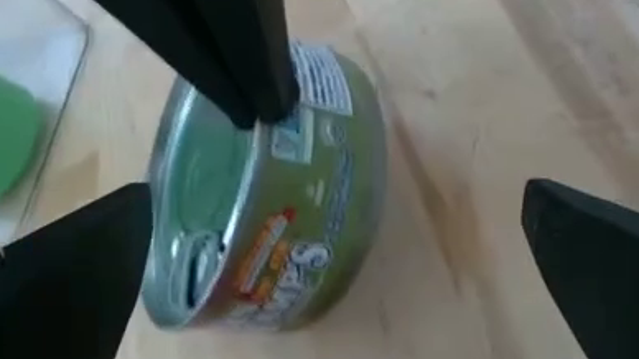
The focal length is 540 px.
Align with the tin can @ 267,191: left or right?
I'd say left.
